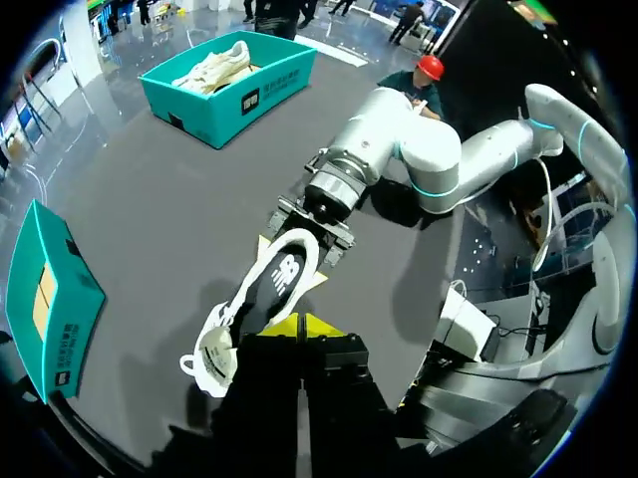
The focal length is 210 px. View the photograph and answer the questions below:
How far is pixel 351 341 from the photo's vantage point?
88 mm

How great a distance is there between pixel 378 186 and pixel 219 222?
344mm

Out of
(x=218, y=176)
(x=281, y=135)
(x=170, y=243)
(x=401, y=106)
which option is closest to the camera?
(x=401, y=106)

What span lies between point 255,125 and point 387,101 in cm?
30.6

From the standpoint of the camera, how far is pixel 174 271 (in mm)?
315

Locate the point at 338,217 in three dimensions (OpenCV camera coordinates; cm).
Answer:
(3.7, -2.6, 27.3)

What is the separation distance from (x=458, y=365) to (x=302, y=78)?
1105 millimetres

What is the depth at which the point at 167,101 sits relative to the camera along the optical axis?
318mm

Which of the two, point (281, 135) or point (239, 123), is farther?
point (281, 135)

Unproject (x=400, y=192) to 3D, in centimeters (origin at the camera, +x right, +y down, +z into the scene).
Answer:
(21.4, -10.6, 46.4)

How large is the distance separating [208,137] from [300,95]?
30.8 cm

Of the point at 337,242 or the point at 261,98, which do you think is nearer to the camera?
the point at 337,242

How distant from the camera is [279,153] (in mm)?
430

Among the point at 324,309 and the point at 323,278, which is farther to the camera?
the point at 324,309

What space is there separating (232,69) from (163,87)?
0.22m

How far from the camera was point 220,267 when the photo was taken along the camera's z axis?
33.5 centimetres

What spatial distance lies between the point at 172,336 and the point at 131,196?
305mm

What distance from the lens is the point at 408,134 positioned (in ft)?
0.89

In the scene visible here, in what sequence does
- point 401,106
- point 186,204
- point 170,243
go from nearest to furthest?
point 401,106 → point 170,243 → point 186,204

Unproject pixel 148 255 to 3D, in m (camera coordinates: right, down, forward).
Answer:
(-0.303, 0.034, 0.309)

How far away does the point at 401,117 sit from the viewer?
28.6 cm

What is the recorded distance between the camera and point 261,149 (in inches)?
16.72

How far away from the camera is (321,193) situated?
0.25 metres
